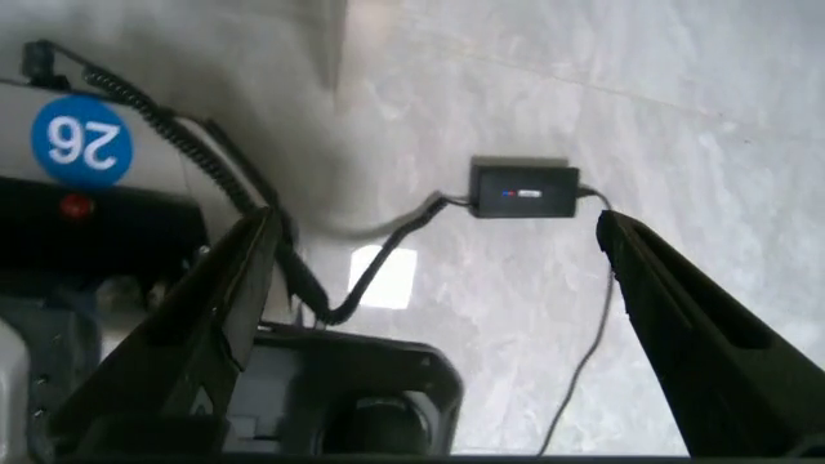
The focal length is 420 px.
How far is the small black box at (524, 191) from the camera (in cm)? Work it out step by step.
Real size ≈ 9.4 cm
Opposite edges: (524, 165), (524, 217)
Size in the image = 217 − 165 = 52 px
Distance = focal length × real size / size in the image = 420 × 9.4 / 52 = 75.9 cm
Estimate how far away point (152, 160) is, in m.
0.481
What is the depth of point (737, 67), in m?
0.824
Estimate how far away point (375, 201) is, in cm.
78.4
